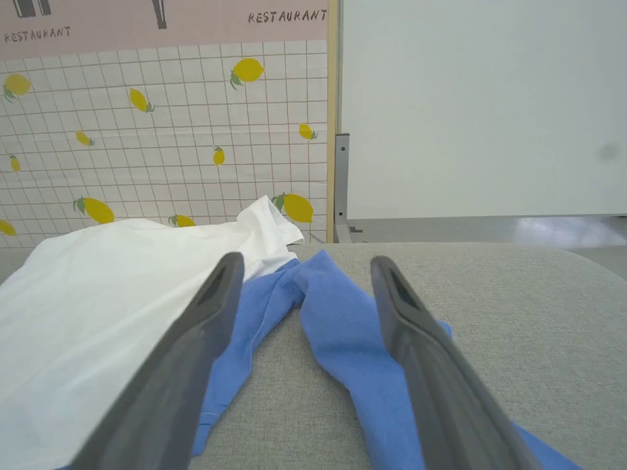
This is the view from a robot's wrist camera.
Prompt: Next: the surface at column 511, row 103 or the tiled wall @ column 139, row 131, which is closer to the camera?
Response: the tiled wall @ column 139, row 131

Prompt: At what distance from the camera does the blank white board @ column 517, row 104 appear?
Response: approx. 92.8 cm

Prompt: what is distance of the surface at column 29, row 382 to the camera
Response: approx. 20.3 cm

Prompt: What's the as-the-crow-flies distance from the blank white board @ column 517, row 104 to the tiled wall @ column 139, row 131?
Response: approx. 104.5 cm

Prompt: Which has the larger distance to the camera, the surface at column 447, row 67 or the surface at column 516, row 273?
Response: the surface at column 447, row 67

